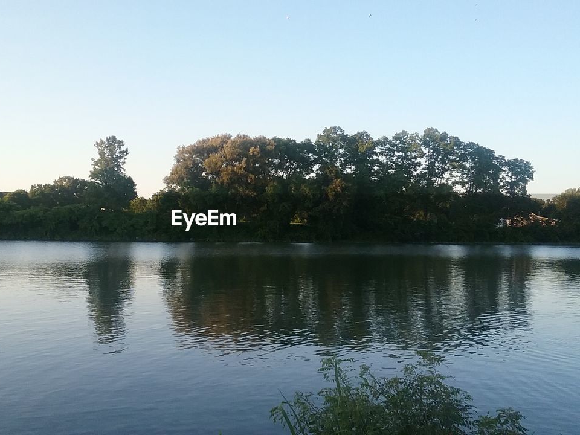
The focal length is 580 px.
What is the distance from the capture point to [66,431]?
1210 centimetres

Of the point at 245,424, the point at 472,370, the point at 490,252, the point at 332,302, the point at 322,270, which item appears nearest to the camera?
the point at 245,424

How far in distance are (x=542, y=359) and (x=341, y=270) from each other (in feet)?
91.9

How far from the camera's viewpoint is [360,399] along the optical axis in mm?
10034

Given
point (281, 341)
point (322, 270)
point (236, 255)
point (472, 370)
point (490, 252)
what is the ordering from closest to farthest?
point (472, 370)
point (281, 341)
point (322, 270)
point (236, 255)
point (490, 252)

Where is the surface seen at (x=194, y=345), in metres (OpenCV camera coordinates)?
(-3.25, 4.37, 19.81)

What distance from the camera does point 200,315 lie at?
1013 inches

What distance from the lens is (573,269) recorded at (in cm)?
5408

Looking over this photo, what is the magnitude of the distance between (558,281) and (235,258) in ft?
94.3

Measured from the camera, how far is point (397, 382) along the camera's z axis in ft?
35.4

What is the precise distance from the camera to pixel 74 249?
71325 millimetres

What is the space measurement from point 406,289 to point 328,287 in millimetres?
4847

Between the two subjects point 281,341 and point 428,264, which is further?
point 428,264

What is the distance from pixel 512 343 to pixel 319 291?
14.3 meters

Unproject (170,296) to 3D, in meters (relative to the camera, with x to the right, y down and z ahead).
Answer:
(-6.42, 4.26, 31.02)

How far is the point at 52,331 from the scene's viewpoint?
2178 centimetres

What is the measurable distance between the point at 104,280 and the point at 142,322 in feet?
50.9

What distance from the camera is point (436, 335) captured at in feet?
73.8

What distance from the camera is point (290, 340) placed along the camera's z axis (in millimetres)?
20995

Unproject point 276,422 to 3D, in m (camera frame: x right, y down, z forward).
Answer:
(-0.30, 4.51, 12.82)

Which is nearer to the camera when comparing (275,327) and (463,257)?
(275,327)

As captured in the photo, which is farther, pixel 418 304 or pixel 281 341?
pixel 418 304

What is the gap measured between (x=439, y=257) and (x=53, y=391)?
55.3m
